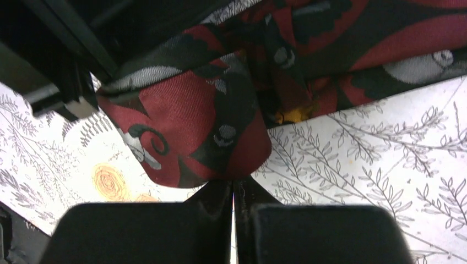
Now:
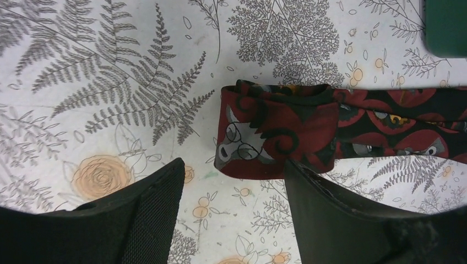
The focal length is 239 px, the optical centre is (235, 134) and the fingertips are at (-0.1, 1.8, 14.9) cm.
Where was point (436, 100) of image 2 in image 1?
out of view
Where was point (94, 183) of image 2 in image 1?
[105, 188]
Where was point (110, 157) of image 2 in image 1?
[104, 163]
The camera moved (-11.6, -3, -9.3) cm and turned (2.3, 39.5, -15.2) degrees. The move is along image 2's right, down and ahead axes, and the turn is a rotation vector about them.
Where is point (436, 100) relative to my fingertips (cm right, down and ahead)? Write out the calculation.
Same point in image 1: out of view, so can't triangulate
Estimated depth ≈ 23.7 cm
Right of the camera ≈ 20.3 cm
Down from the camera ≈ -3.5 cm
From the fingertips = (right, down, depth) - fingertips = (20.3, -3.5, 23.7) - (-0.1, 1.8, 14.9) = (20.4, -5.3, 8.8) cm
Between the fingers? no
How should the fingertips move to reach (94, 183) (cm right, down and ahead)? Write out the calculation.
Same point in image 1: (105, 188)
Lens distortion: small
Corrected for the turn = (105, 188) rotated by (-2.3, -39.5, 15.2) degrees = (-406, 151)
Shift in x = -406 - 94 = -500 px
Pixels from centre = -406 - 235 = -641 px
Depth = (focal length * move right - pixels from centre * move ahead) / shift = (239 * (-11.6) - (-641) * (-9.3)) / (-500) = (-2772.4 - 5961.3) / (-500) = -8733.7 / (-500) = 17.5 cm
Right of the camera ≈ -10.5 cm
Down from the camera ≈ 3.6 cm
From the fingertips = (right, down, depth) - fingertips = (-10.5, 3.6, 17.5) - (-0.1, 1.8, 14.9) = (-10.4, 1.8, 2.6) cm
Between the fingers? no
